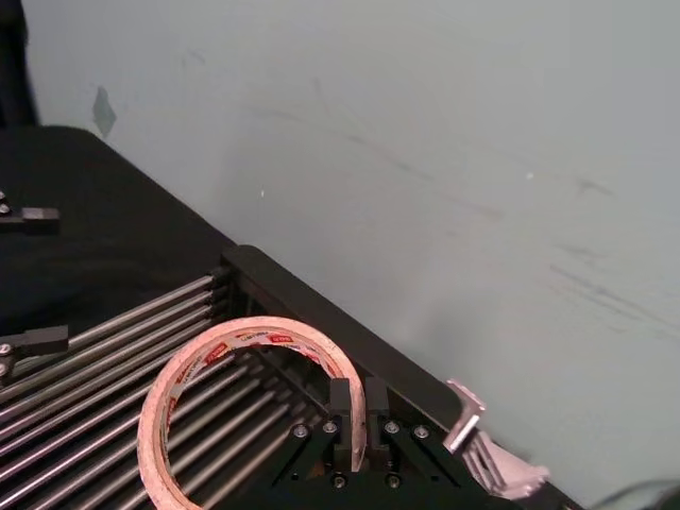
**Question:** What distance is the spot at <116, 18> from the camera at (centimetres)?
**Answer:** About 52.4 cm.

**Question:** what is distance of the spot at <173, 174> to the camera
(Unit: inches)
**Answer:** About 21.7 in.

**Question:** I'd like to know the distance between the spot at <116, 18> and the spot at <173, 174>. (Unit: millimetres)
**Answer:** About 204 mm.

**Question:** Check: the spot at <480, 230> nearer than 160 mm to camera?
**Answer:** No.

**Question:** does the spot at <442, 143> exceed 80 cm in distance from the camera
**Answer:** No.

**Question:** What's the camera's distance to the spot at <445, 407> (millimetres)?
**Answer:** About 263 mm.

